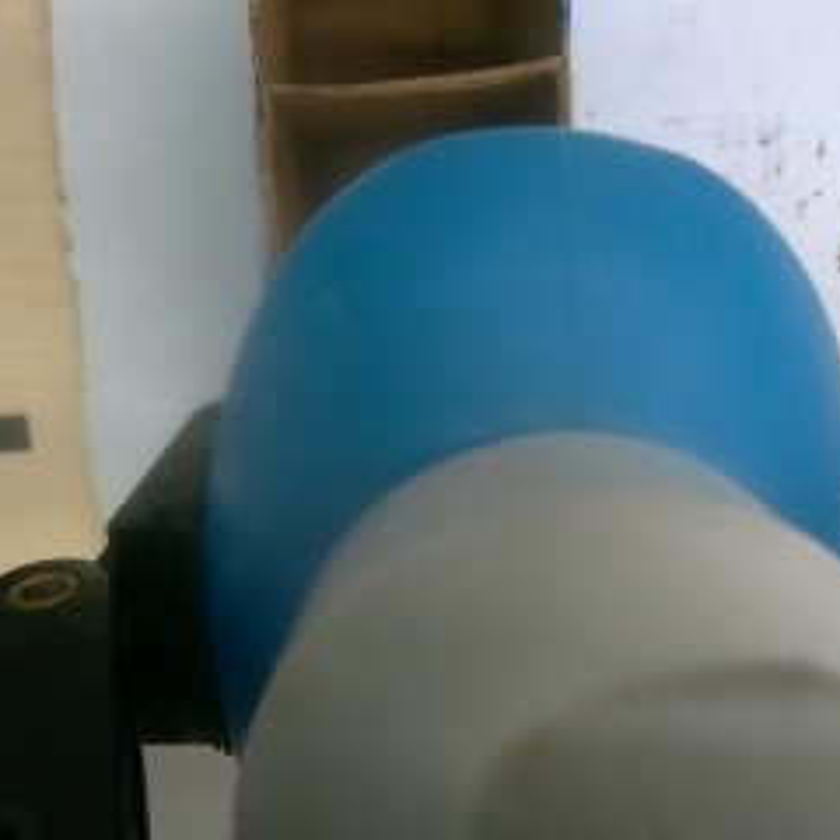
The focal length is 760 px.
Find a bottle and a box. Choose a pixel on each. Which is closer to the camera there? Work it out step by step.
Bottle: pixel (537, 334), depth ≈ 7.9 cm
Box: pixel (414, 85), depth ≈ 24.1 cm
Depths: 7.9 < 24.1
Closer to the camera: bottle
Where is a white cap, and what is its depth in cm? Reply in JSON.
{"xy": [607, 670], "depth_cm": 5.2}
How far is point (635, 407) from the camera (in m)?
0.077
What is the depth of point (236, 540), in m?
0.086
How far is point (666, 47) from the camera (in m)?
0.391
